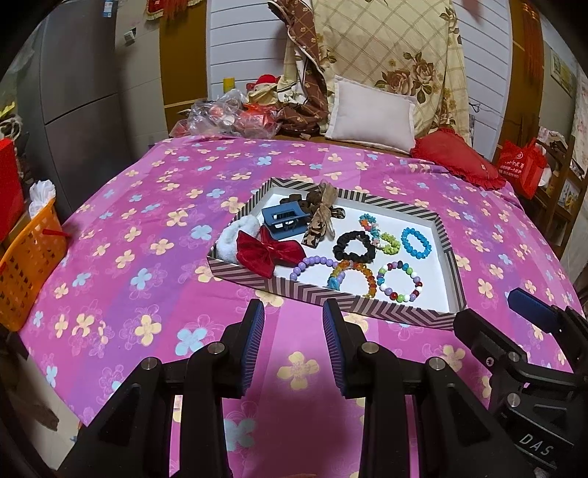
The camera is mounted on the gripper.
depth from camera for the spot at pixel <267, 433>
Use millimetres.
152

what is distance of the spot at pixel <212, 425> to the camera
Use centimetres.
4.3

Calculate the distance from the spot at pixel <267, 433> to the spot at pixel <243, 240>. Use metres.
0.204

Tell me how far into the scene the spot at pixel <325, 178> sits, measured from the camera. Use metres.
0.479

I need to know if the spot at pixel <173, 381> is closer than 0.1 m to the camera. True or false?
true

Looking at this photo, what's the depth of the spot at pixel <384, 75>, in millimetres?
789

